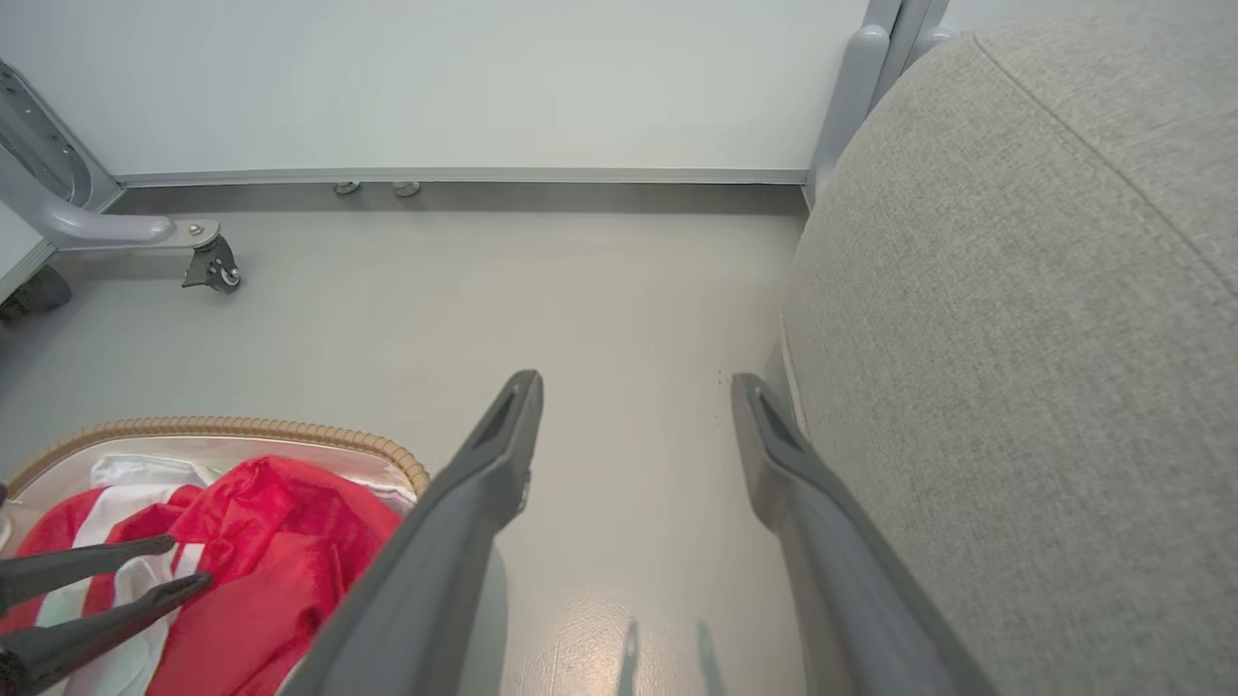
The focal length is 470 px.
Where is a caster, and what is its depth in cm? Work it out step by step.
Position in the image: (213, 272)
Edges: (211, 287), (219, 235)
Span in pixels = sqrt((219 - 211)**2 + (287 - 235)**2) = 53 px
Physical span ~ 6.3 cm
Distance from the camera = focal length * physical span / span in pixels = 470 * 6.3 / 53 = 55.9 cm
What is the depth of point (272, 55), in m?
0.486
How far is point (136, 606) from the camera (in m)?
0.216
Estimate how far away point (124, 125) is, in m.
0.549
